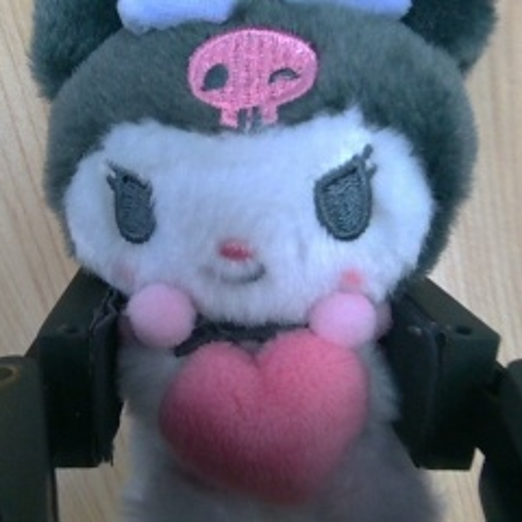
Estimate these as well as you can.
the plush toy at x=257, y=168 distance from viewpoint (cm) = 6.5
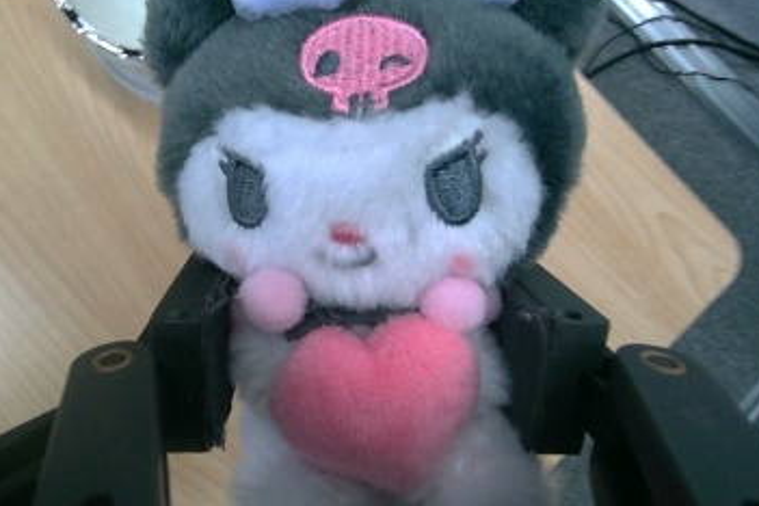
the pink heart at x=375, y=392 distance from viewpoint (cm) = 6.8
